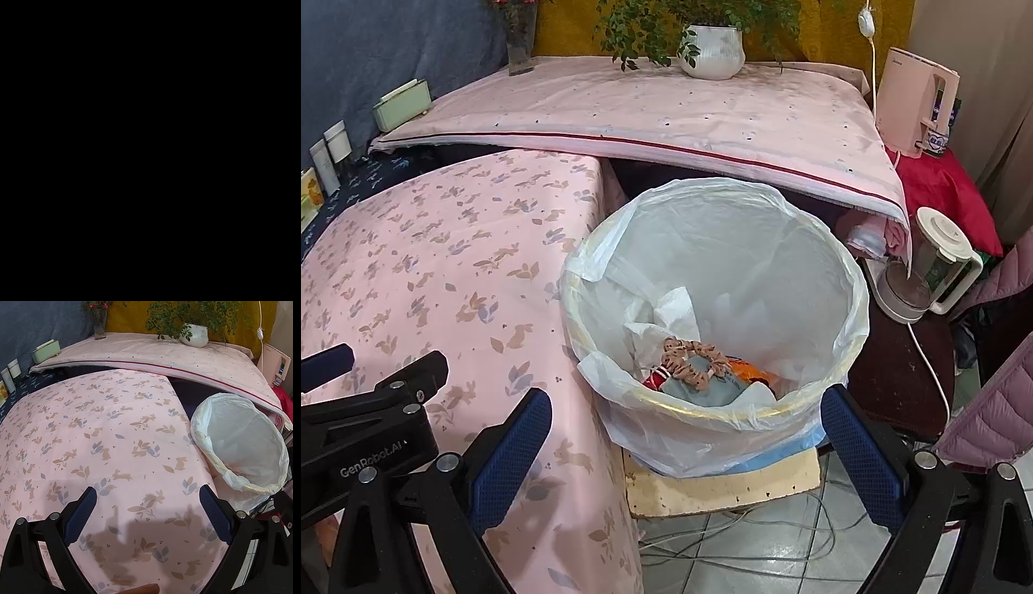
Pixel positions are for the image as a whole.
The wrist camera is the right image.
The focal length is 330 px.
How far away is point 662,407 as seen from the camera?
188 millimetres

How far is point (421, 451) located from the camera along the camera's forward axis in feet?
0.275

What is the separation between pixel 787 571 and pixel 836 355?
80.2cm

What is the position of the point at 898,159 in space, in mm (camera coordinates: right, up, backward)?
(486, 297, -543)

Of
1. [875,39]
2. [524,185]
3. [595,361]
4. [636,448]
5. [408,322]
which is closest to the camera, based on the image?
[595,361]

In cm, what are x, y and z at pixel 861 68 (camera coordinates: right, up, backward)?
(51.0, 61.7, -63.0)

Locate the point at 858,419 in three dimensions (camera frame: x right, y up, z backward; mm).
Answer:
(53, -35, -79)

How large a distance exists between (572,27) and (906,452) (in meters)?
1.390

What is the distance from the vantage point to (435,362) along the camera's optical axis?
136 millimetres

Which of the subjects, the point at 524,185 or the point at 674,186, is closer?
the point at 674,186

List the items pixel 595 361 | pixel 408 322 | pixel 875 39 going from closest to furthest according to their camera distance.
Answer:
1. pixel 595 361
2. pixel 408 322
3. pixel 875 39

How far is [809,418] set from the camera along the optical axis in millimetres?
200

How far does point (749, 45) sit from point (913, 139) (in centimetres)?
51.0

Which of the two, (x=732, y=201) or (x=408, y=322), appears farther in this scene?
(x=732, y=201)

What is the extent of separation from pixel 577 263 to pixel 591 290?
0.082 ft

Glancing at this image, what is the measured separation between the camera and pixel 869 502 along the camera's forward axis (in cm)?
6.5

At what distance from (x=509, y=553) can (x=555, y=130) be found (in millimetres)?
518

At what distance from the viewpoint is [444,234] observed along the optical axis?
34.4 cm

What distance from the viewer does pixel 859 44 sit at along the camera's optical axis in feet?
1.882

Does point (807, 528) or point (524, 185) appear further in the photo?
point (807, 528)

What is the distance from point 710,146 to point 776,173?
0.290ft

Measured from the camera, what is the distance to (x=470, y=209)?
37.4 cm

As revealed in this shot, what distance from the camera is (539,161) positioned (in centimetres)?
45.0
